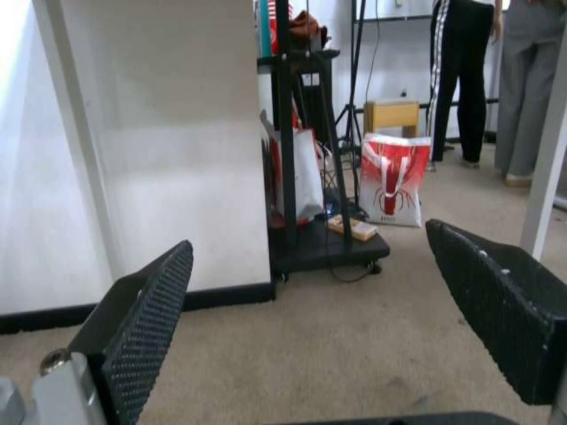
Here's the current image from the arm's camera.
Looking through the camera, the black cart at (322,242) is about 108.1 cm away.
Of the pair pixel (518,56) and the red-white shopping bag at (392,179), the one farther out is pixel (518,56).
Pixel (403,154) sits 129.4 cm from the camera.
